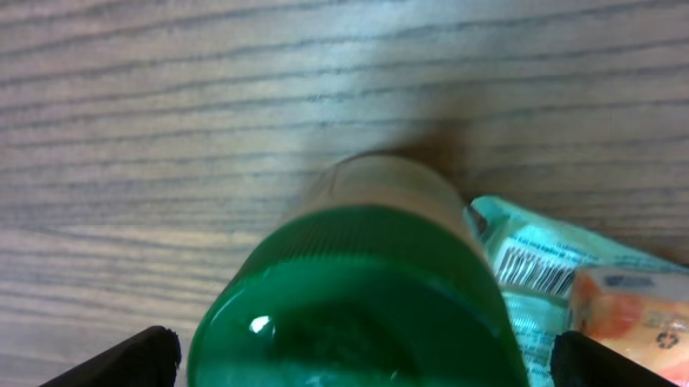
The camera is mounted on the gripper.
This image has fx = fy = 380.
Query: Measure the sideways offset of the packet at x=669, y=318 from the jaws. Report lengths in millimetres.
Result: Right by 86 millimetres.
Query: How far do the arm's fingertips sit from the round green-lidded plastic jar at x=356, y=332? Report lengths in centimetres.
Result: 3.3 centimetres.
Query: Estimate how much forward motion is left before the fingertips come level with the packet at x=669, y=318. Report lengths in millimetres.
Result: 15 millimetres.
